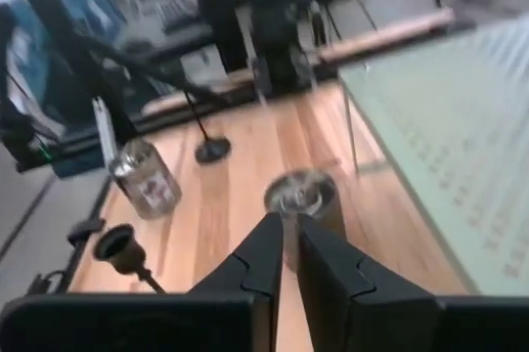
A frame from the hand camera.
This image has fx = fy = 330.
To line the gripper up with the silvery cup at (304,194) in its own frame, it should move 3.5 cm to the right and 8.4 cm down.
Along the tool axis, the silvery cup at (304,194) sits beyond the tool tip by 20.5 cm.
